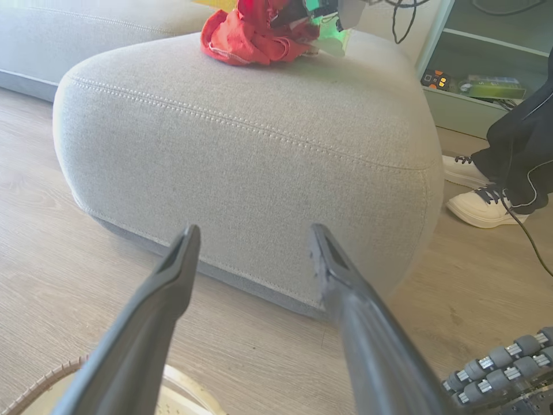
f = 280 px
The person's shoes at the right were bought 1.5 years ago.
(1) what's the real distance the clothing near x=252, y=38 to the grey upholstered seat near x=252, y=149
Report lengths in inches. Leave out the unit.
Solution: 6.7
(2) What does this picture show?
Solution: A robot gripper's two dark fingers point toward a rounded padded piece of furniture with fabric on top, on a wood-look floor, with a person's legs and shoes at the right.
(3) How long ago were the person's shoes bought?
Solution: 1.5 years ago
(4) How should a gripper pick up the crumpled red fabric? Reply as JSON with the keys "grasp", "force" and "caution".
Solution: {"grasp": "pinch a raised fold from above", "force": "gentle but firm", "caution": "avoid catching the nearby cables"}
(5) How far does the clothing near x=252, y=38 lie from the point of view of this shot (inches)? Leave out the unit.
Solution: 14.6
(6) how about the grey upholstered seat near x=252, y=149, is it farther than 30in from the camera
Solution: no
(7) What's the distance to the spot at pixel x=458, y=219 from the camera position (inches)? Leave out the unit.
Solution: 33.8
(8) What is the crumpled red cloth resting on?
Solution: The crumpled red cloth is on top of a grey upholstered seat.
